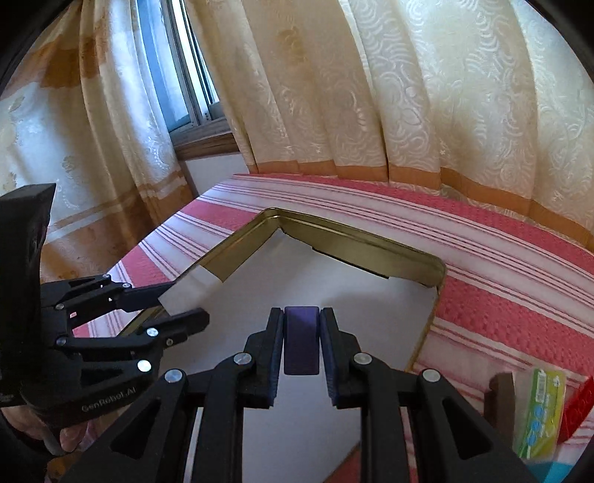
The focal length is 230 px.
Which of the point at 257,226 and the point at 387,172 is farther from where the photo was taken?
the point at 387,172

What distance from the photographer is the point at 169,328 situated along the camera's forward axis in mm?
123

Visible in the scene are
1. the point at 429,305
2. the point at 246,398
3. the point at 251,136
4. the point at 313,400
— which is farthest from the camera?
the point at 251,136

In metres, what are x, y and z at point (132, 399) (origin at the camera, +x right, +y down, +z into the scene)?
(-0.081, 0.070, 0.071)

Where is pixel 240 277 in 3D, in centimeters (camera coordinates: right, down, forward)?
(-6.5, 2.4, 24.3)

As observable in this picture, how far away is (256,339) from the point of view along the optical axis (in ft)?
0.28

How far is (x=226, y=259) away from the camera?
0.765 feet

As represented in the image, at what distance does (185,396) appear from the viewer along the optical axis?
2.19 inches

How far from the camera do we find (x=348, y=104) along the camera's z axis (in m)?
0.28

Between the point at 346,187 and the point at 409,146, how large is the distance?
131 millimetres

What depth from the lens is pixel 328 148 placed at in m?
0.37

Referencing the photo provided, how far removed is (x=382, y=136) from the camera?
0.30 metres

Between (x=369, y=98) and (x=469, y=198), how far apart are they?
21.4 centimetres

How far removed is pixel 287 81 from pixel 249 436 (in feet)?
1.50

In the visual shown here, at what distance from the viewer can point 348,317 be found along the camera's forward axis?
187mm

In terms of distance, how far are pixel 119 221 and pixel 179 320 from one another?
1054mm

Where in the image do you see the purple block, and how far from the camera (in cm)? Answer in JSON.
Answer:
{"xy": [300, 338], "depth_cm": 9.8}
